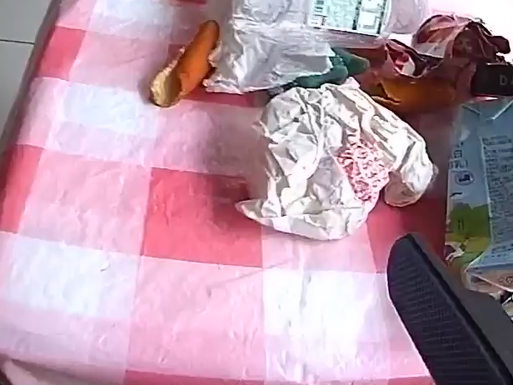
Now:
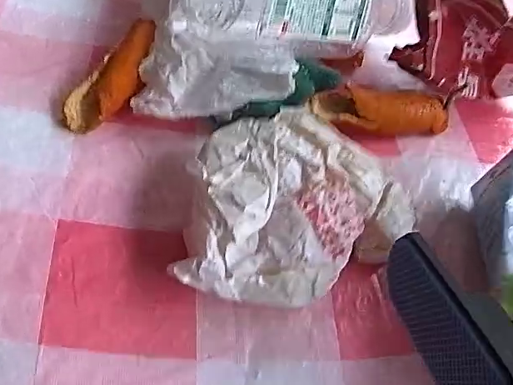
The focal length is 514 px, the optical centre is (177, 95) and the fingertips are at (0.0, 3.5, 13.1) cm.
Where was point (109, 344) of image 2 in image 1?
[195, 255]
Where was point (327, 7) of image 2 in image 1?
[355, 6]
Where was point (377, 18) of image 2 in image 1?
[397, 16]
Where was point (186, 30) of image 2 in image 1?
[245, 26]
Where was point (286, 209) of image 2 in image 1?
[328, 163]
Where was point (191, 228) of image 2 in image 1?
[255, 177]
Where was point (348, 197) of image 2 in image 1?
[377, 155]
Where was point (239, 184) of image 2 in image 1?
[293, 141]
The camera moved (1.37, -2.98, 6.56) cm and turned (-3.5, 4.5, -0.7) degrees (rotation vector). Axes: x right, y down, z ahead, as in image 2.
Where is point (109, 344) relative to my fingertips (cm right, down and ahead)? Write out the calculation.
Same point in image 1: (195, 255)
Lens distortion: too large to triangulate
Estimated depth ~ 16.8 cm
Right of the camera ~ -2.4 cm
Down from the camera ~ 8.9 cm
From the fingertips = (right, down, depth) - fingertips = (-2.4, 8.9, 16.8) - (0.0, 3.5, 13.1) = (-2.4, 5.4, 3.7) cm
Would the fingertips close on that exact spot? no
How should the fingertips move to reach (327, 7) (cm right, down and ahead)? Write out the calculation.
Same point in image 1: (355, 6)
Lens distortion: too large to triangulate
Estimated depth ~ 24.6 cm
Right of the camera ~ 7.5 cm
Down from the camera ~ -4.3 cm
From the fingertips = (right, down, depth) - fingertips = (7.5, -4.3, 24.6) - (0.0, 3.5, 13.1) = (7.5, -7.8, 11.5) cm
Would the fingertips close on that exact spot? no
